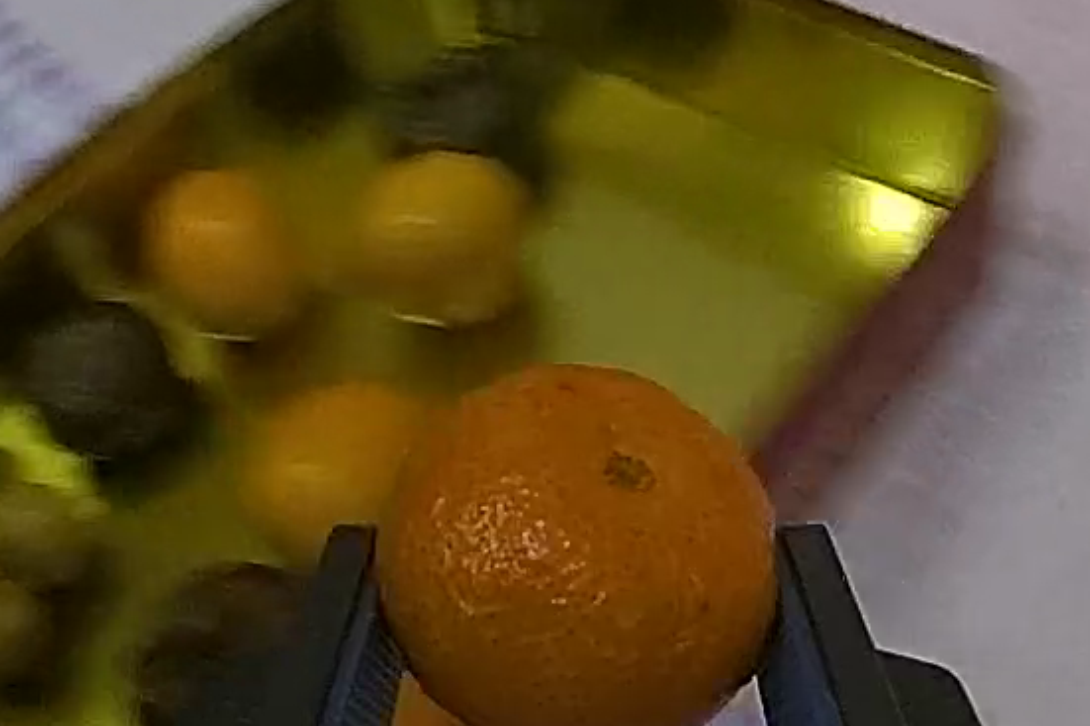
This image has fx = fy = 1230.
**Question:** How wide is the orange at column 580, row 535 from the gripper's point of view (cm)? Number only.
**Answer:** 4

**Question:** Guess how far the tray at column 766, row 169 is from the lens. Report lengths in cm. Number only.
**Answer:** 29

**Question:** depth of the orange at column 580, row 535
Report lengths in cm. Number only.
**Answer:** 10

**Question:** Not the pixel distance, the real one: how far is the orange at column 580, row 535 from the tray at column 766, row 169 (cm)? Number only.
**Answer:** 20

